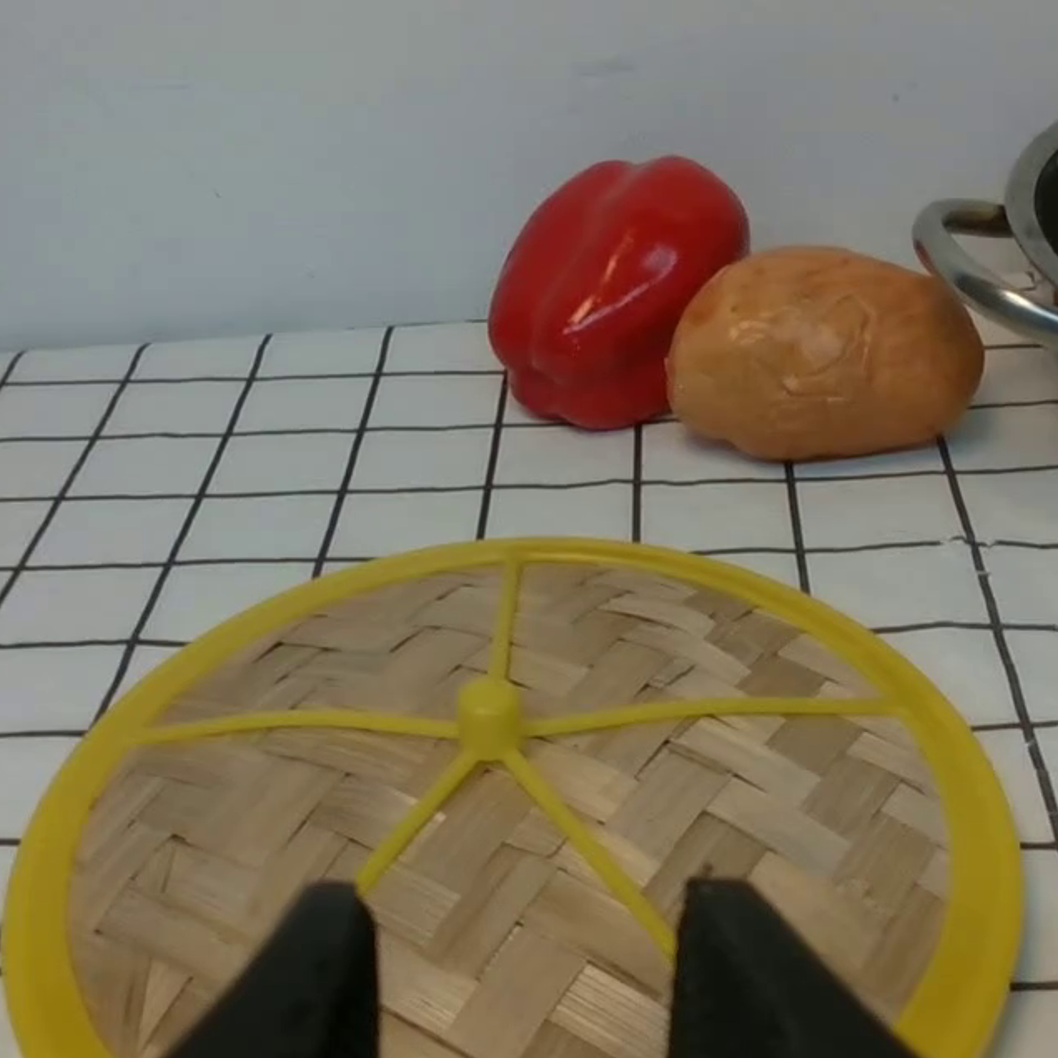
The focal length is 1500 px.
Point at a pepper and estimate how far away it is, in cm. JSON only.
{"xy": [614, 281], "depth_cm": 45.2}
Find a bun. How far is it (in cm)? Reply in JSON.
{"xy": [820, 348], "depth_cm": 42.0}
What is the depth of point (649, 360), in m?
0.46
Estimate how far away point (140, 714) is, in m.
0.36
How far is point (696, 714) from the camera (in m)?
0.35
